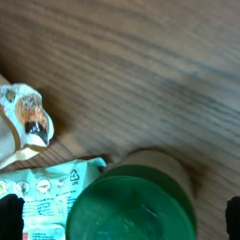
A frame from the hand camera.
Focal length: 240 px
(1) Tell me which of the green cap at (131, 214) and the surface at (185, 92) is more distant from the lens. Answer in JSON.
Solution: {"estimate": "surface at (185, 92)"}
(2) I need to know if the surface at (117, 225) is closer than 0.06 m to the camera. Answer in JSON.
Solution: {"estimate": false}
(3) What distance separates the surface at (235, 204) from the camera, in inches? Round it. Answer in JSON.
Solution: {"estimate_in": 4}
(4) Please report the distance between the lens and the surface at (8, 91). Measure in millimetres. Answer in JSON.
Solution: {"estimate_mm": 186}
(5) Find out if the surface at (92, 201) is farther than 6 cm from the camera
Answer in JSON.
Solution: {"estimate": true}
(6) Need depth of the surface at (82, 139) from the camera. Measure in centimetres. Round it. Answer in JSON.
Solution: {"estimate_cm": 21}
